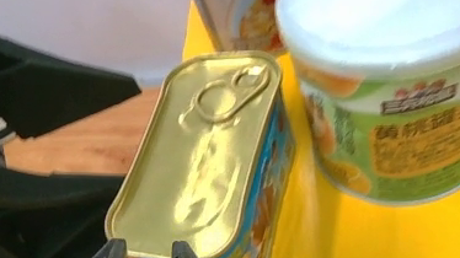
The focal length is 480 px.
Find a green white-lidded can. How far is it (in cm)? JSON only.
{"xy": [400, 11], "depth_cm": 13.9}
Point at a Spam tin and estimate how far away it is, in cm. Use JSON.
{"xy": [206, 179], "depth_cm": 18.2}
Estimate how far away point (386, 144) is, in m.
0.17
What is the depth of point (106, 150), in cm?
79.7
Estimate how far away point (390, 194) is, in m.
0.19
